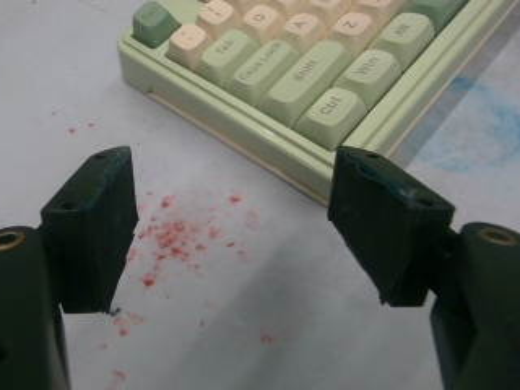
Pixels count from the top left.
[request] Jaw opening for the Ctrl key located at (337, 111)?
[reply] roughly 0.022 metres
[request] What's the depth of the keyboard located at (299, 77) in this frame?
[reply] 0.139 metres.
